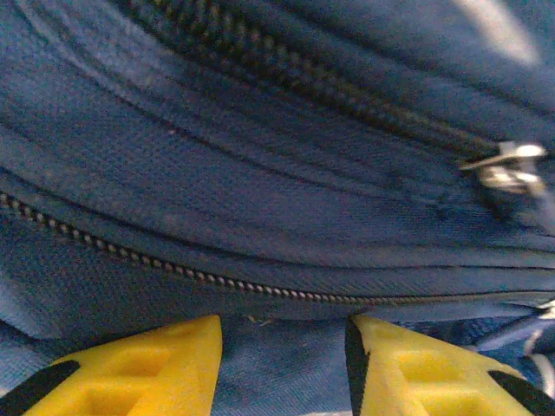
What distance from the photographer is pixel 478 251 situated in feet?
0.31

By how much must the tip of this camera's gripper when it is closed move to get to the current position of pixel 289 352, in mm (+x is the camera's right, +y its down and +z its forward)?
(3, 7, 5)

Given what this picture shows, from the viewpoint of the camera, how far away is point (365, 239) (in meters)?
0.09

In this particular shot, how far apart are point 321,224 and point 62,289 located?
58 mm

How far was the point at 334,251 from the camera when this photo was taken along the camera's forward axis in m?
0.08

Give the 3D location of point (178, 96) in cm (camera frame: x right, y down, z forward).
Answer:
(-1.8, -2.1, 6.3)

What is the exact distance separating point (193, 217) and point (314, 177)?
1.11 inches

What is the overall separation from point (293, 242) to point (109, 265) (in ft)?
0.13

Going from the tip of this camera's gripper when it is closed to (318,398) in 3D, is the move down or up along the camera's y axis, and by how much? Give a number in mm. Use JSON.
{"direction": "down", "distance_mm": 23}

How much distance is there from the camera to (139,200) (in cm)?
6.6

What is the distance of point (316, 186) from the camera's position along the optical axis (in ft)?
0.26

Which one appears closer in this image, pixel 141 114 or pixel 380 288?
pixel 141 114

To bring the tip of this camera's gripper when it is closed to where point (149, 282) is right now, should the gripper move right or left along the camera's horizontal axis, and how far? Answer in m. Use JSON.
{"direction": "left", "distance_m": 0.028}

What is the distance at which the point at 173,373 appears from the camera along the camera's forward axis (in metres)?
0.06

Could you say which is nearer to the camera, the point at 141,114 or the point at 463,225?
the point at 141,114

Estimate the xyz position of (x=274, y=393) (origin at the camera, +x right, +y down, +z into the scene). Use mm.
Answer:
(0, 53, 98)

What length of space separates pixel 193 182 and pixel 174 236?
0.01 m

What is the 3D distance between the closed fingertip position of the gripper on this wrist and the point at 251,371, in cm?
1.4

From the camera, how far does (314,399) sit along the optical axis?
103 millimetres

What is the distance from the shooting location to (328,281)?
87 mm

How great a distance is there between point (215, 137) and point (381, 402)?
59 millimetres

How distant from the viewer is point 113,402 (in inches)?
2.39

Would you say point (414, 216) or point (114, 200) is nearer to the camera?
point (114, 200)

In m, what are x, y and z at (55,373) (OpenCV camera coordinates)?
(-0.042, 0.032, 0.065)
